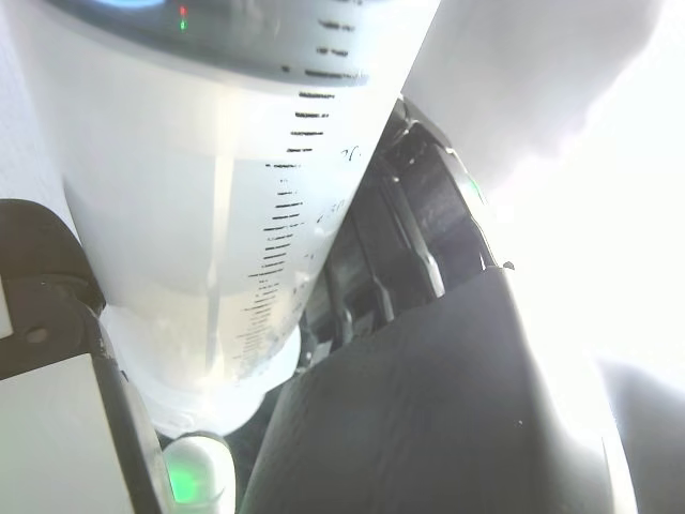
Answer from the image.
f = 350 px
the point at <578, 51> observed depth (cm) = 30.6
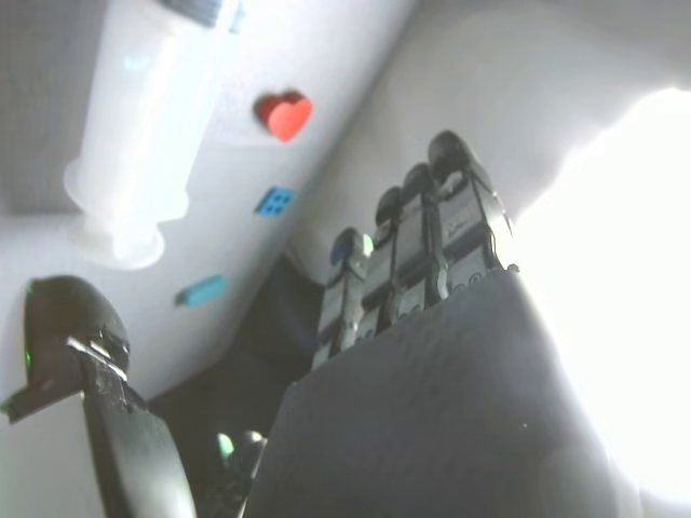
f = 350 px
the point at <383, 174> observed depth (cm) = 53.0
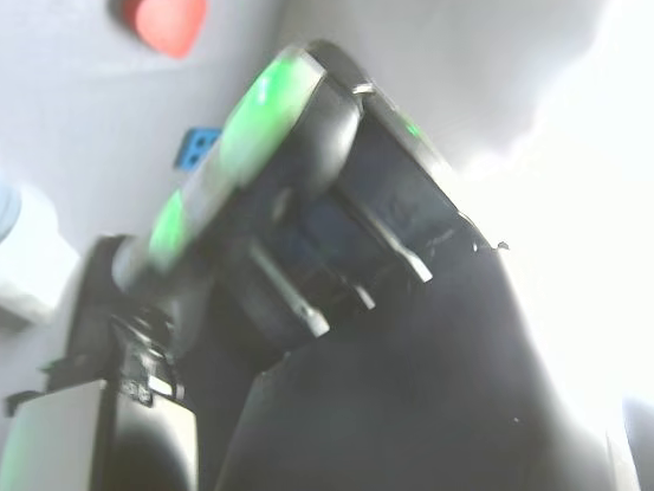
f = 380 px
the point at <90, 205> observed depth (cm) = 32.5
